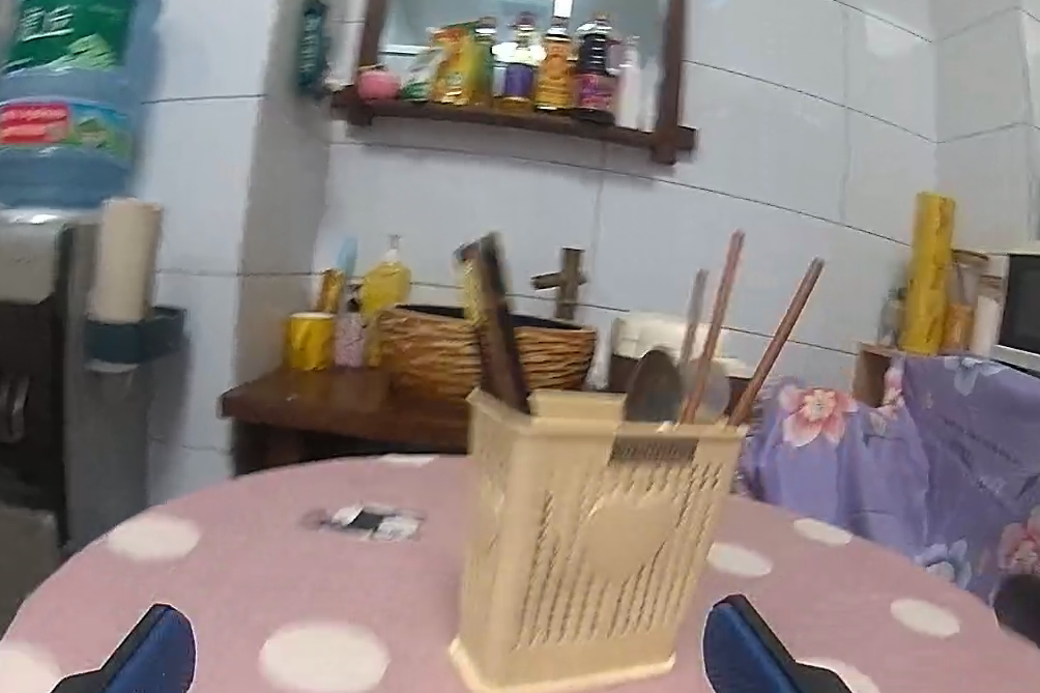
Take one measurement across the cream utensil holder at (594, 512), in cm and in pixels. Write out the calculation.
Real size: about 16.9 cm
Edge pixels: (586, 687), (609, 395)
Apparent size = sqrt((609 - 586)^2 + (687 - 395)^2) = 293 px
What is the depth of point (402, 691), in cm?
31.7
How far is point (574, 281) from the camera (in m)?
1.236
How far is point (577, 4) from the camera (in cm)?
117.1
